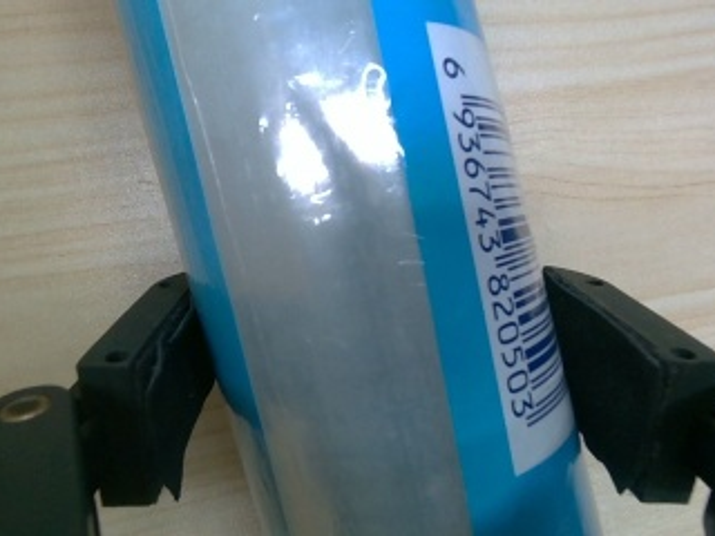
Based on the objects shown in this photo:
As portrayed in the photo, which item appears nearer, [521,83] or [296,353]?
[296,353]

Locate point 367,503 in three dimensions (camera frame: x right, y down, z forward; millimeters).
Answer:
(1, 31, 65)

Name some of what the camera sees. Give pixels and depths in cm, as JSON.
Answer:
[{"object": "white label", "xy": [506, 240], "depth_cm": 7.3}]

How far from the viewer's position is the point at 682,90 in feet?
0.451

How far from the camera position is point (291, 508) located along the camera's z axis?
0.068 m

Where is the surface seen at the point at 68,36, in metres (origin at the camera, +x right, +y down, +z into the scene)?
(-0.065, -0.052, 0.105)

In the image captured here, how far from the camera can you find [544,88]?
0.129 metres

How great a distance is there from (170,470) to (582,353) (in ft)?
0.227

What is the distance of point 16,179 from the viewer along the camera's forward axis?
4.07 inches

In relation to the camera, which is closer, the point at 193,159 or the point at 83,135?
the point at 193,159

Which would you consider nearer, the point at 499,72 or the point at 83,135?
the point at 83,135

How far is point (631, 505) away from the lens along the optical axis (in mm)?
124

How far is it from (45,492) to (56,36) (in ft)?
0.328

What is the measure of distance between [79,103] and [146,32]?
5.0 cm

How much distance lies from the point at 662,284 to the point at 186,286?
127 mm

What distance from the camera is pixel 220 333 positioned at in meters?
0.073

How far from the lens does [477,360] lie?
2.70 inches

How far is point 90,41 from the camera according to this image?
0.106 metres
